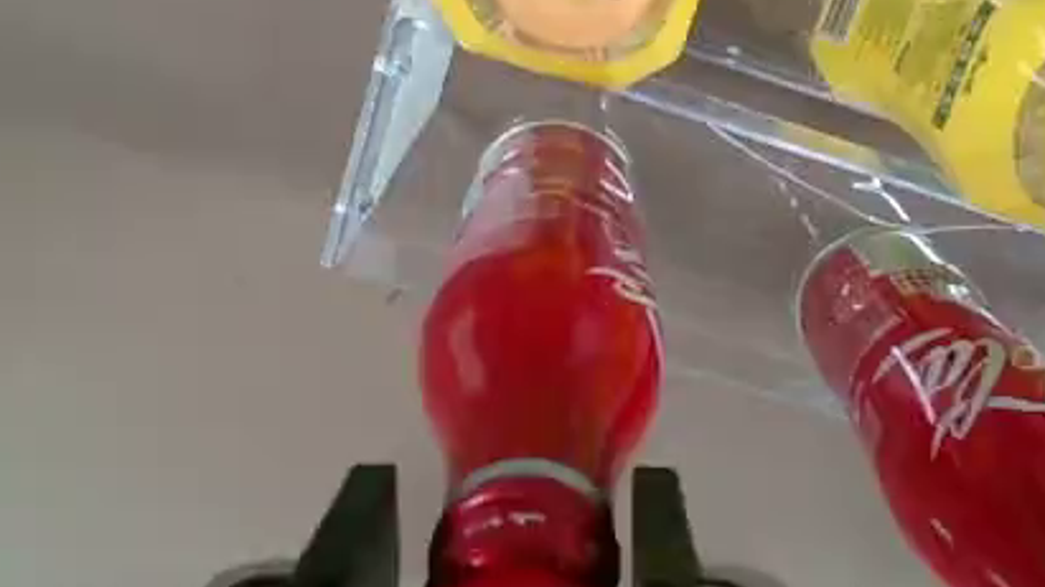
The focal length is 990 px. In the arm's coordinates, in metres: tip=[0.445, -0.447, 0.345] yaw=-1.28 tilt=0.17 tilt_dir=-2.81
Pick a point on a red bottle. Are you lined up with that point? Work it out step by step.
Red bottle: pixel (542, 311)
Where the gripper would land: (516, 516)
Error right in the image ≈ 0.003 m
Error up in the image ≈ 0.022 m
Image right, in the arm's axes = (cos(yaw), sin(yaw)) = (cos(-1.28), sin(-1.28)) = (0.287, -0.958)
Image up, in the arm's axes = (-sin(yaw), cos(yaw)) = (0.958, 0.287)
Move = error right × image right + error up × image up = 0.003 × (0.287, -0.958) + 0.022 × (0.958, 0.287) = (0.022, 0.003) m
Goal = tip + move = (0.445, -0.447) + (0.022, 0.003) = (0.467, -0.444) m
Distance to move = √(0.022² + 0.003²) = 0.022 m
Lined up (within 0.02 m)? 0.022 ≥ 0.02, so no
